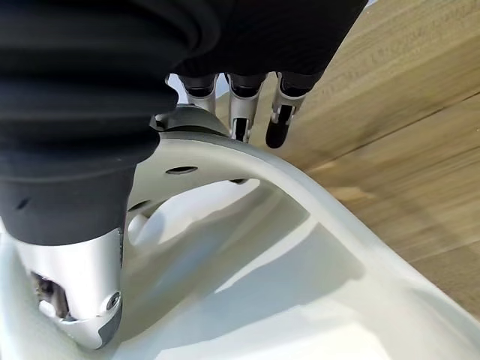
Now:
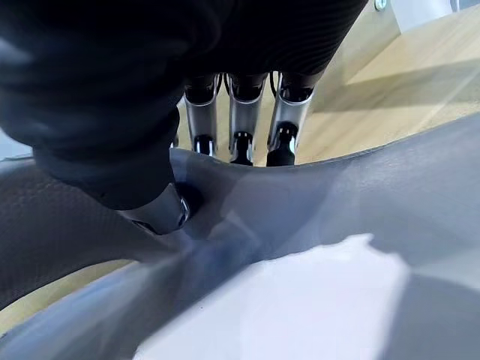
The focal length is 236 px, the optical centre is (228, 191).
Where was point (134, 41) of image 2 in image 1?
on the gripper
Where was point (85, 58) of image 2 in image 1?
on the gripper
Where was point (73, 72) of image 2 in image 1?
on the gripper
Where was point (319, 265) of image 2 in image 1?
out of view
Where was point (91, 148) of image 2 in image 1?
on the gripper
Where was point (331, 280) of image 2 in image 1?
out of view
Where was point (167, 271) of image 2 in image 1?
out of view
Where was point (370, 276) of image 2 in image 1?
out of view
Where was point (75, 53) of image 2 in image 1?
on the gripper
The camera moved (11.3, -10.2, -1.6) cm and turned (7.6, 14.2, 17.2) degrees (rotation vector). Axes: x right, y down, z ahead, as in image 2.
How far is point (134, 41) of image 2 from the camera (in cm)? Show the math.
Same point in image 1: it moves with the camera, so can't triangulate
Depth ≈ 4.5 cm
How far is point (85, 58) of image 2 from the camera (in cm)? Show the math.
Same point in image 1: it moves with the camera, so can't triangulate
Depth ≈ 4.3 cm
